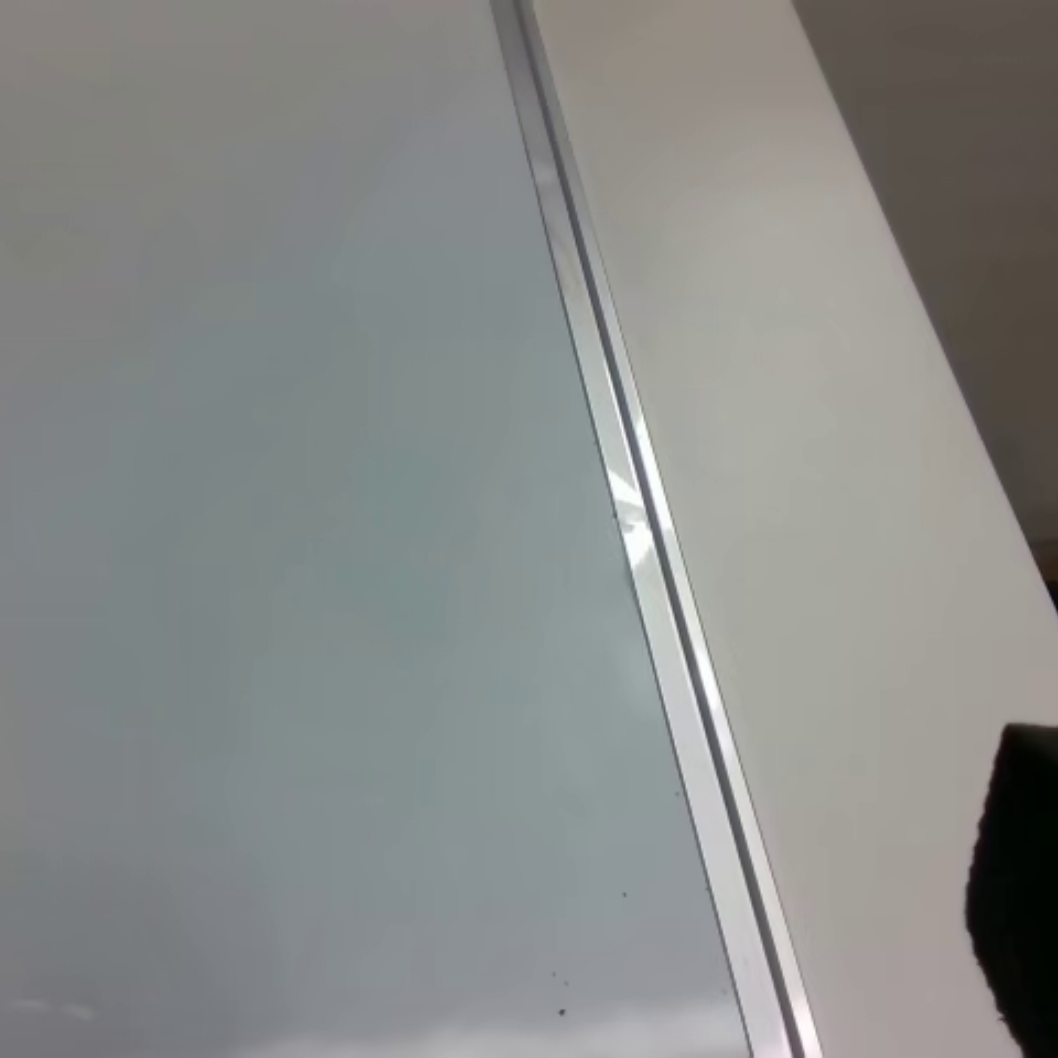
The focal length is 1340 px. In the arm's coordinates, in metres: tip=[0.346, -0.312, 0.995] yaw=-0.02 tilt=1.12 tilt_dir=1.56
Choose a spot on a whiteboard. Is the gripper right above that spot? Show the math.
Whiteboard: pixel (128, 552)
Going straight down, the gripper lands: below the image
Error right in the image ≈ -0.082 m
Error up in the image ≈ 0.223 m
Image right, in the arm's axes = (cos(yaw), sin(yaw)) = (cos(-0.02), sin(-0.02)) = (1.000, -0.020)
Image up, in the arm's axes = (-sin(yaw), cos(yaw)) = (0.020, 1.000)
Move = error right · image right + error up · image up = -0.082 · (1.000, -0.020) + 0.223 · (0.020, 1.000) = (-0.078, 0.225) m
New position = tip + move = (0.346, -0.312) + (-0.078, 0.225) = (0.268, -0.087) m
Distance to move = √((-0.078)² + 0.225²) = 0.238 m
Lined up (within 0.02 m)? 0.238 ≥ 0.02, so no
